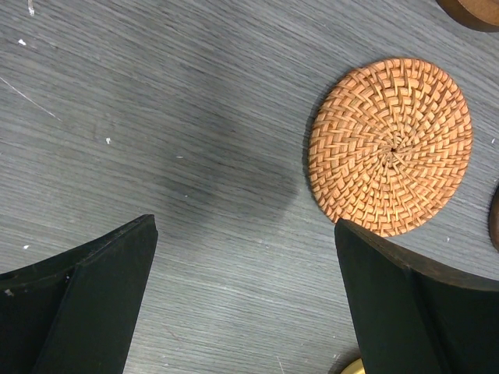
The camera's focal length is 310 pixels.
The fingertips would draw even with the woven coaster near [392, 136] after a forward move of 54 millimeters.
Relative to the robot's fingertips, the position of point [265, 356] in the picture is lower.
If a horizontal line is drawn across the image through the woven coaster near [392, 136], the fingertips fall below it.
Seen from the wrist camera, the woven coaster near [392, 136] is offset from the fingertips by 85 millimeters right.
